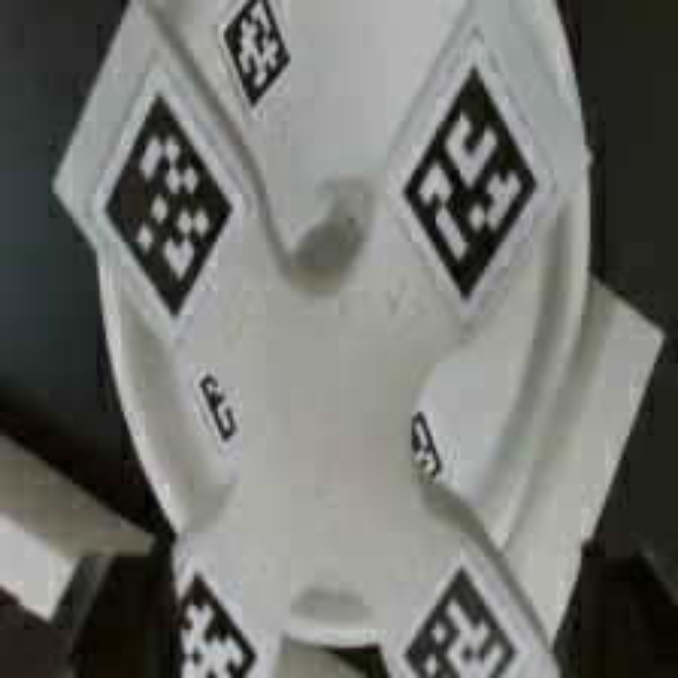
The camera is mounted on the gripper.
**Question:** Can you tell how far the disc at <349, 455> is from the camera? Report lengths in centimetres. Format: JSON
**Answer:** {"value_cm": 10.9}

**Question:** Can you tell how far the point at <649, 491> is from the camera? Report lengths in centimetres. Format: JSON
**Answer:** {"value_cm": 22.9}

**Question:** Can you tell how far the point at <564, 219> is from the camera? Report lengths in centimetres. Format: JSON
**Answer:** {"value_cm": 19.3}

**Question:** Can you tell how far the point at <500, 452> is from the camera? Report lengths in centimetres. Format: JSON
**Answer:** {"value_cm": 22.0}

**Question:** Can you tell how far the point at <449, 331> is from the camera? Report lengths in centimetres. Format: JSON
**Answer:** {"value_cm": 10.4}

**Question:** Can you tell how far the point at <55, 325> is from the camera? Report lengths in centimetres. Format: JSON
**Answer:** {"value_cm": 22.0}

